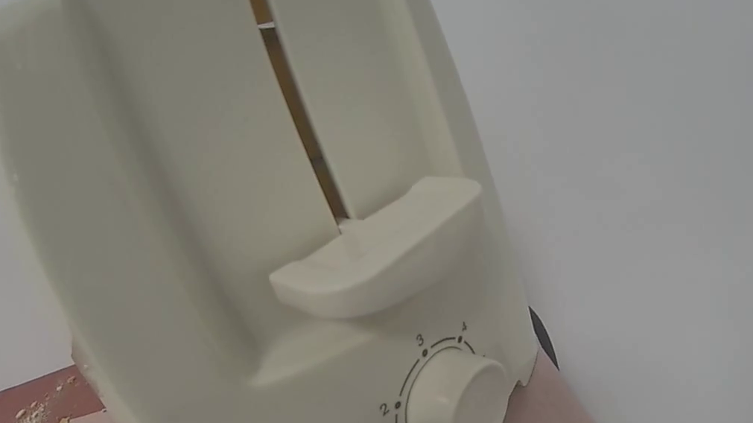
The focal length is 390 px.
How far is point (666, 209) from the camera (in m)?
0.334
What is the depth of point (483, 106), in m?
0.278
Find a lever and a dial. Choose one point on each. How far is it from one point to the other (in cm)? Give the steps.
Lever: pixel (380, 249), depth ~ 7.8 cm
Dial: pixel (457, 401), depth ~ 9.6 cm
Difference in the image plane ~ 4.3 cm
Depth difference = 9.6 - 7.8 = 1.8 cm
Total distance = sqrt(difference in the image plane**2 + depth difference**2) = sqrt(4.3**2 + 1.8**2) = 4.7 cm
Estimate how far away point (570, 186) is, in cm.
31.0
